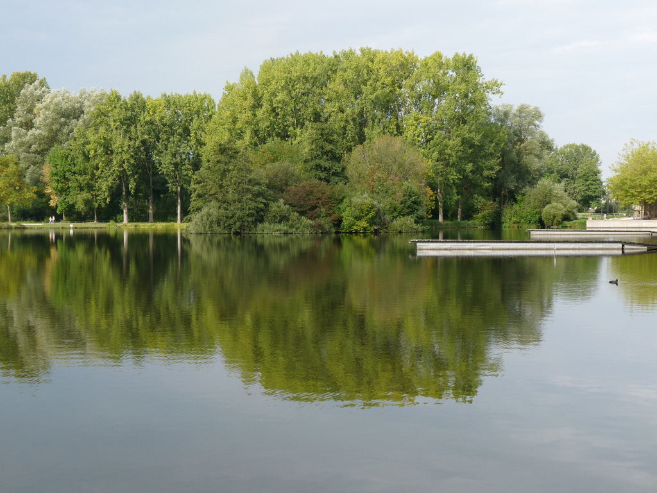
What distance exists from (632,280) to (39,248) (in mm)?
33297

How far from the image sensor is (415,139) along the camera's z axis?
77.9 m

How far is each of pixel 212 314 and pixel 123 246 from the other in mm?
28105

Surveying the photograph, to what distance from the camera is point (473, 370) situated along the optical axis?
33.1ft

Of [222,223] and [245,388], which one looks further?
[222,223]

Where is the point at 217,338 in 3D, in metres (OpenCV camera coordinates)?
(-2.15, 1.79, 12.59)

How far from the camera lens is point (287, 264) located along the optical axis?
2873 centimetres

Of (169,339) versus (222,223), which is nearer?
(169,339)

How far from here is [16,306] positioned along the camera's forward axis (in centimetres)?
1684

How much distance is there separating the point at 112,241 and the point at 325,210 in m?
23.8

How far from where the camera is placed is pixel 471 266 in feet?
91.8

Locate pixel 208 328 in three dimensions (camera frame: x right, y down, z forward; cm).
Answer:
(-251, 173, 1356)

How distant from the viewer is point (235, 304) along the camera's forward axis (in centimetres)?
1688

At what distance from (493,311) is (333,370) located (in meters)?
7.05

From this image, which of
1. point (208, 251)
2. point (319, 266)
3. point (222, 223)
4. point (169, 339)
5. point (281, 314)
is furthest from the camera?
point (222, 223)

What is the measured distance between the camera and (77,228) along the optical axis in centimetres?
7488

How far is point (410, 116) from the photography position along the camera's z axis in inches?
3110

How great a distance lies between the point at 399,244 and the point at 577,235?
20066 millimetres

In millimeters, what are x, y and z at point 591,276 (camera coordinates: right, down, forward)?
(9782, 1132, 24031)

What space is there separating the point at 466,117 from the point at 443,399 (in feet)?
245

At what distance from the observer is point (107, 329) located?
44.4 ft

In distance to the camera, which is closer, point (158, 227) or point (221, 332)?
point (221, 332)

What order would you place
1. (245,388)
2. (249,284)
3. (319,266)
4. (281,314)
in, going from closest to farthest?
(245,388) < (281,314) < (249,284) < (319,266)
